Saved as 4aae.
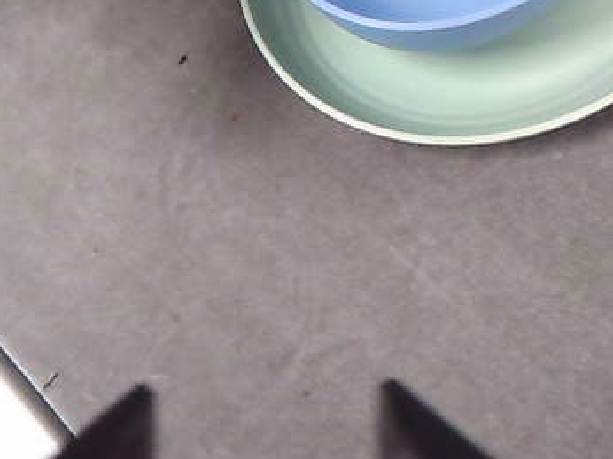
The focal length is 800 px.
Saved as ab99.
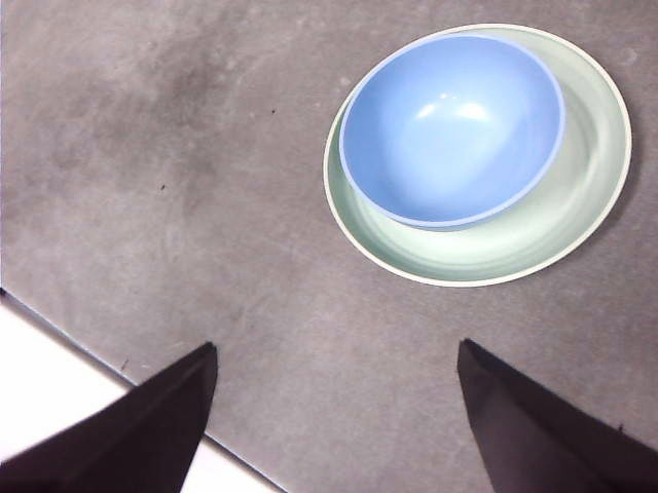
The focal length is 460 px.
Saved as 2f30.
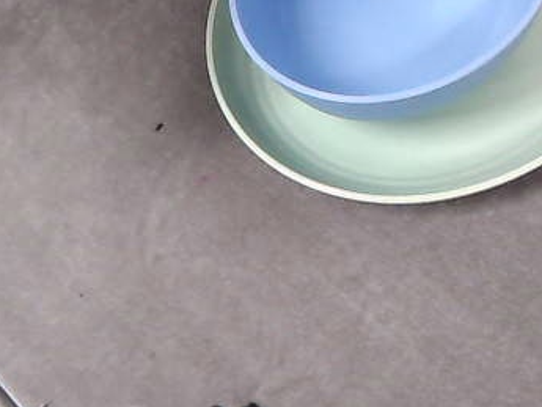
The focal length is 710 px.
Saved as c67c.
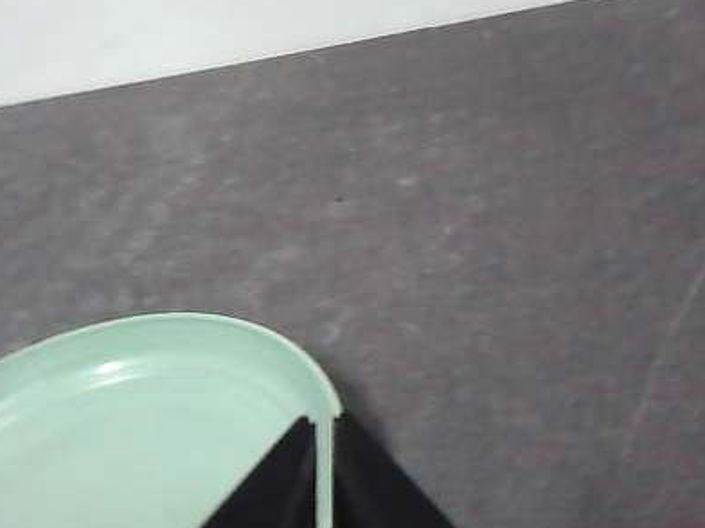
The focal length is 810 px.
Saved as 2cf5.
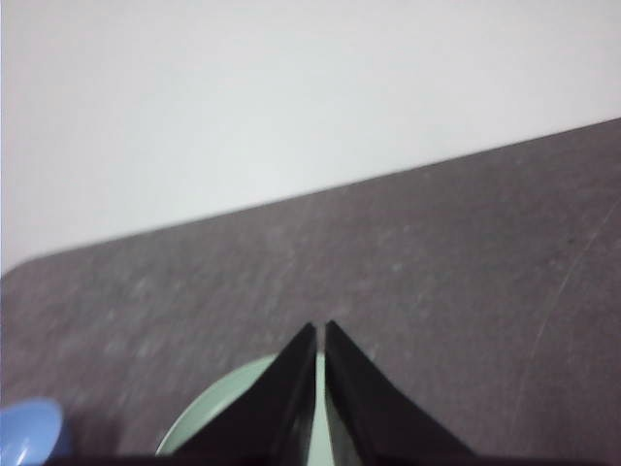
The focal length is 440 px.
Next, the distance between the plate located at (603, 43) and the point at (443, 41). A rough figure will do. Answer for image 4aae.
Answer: Around 0.07 m
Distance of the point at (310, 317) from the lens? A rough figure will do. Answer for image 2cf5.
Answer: Around 0.50 m
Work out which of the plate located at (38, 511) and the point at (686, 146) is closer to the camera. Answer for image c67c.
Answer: The plate located at (38, 511)
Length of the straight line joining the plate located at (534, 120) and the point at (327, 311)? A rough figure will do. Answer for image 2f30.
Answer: Around 0.12 m
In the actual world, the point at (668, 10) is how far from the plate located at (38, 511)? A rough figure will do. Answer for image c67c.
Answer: Around 0.55 m
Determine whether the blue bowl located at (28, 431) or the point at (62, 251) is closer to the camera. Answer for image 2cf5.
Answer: The blue bowl located at (28, 431)
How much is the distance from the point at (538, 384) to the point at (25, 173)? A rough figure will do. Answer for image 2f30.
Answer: Around 0.28 m
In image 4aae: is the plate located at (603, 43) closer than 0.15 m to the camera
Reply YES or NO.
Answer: NO
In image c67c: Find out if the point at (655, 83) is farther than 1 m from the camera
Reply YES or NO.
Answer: NO
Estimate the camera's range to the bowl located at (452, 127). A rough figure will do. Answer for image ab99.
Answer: Around 0.35 m
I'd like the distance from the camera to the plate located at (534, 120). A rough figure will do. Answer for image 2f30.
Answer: Around 0.32 m
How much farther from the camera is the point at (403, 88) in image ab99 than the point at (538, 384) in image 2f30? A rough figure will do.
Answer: 0.06 m
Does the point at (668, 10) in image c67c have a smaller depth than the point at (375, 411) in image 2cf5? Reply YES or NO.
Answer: NO
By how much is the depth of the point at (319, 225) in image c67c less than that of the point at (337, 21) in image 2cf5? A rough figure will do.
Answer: 0.21 m
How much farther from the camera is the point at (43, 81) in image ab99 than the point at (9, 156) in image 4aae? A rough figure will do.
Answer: 0.16 m
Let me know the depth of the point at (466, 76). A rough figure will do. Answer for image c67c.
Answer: Around 0.59 m
